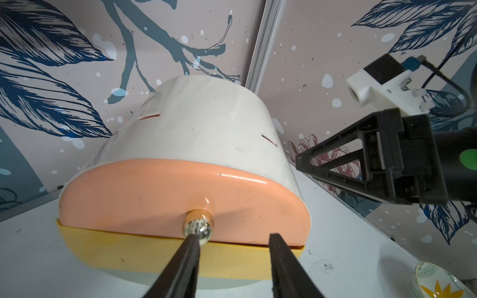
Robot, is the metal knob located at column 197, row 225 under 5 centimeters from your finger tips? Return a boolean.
True
